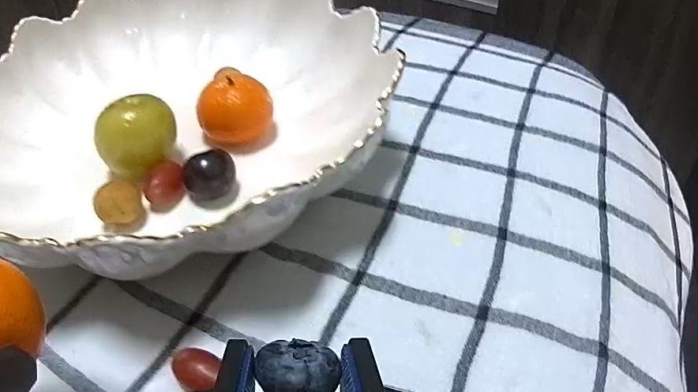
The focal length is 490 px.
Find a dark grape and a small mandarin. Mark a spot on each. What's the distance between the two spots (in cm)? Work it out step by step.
Dark grape: at (209, 174), depth ≈ 24.3 cm
Small mandarin: at (234, 109), depth ≈ 26.7 cm
Gap in the image plane ≈ 4.1 cm
Depth gap = 26.7 − 24.3 = 2.4 cm
Total distance = √(gap in the image plane² + depth gap²) = √(4.1² + 2.4²) = 4.8 cm
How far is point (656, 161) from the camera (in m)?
0.282
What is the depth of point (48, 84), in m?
0.315
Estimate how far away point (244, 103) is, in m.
0.268
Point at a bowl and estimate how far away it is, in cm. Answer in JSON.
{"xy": [38, 72], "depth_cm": 30.9}
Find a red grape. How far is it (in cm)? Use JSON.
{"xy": [195, 367], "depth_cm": 18.1}
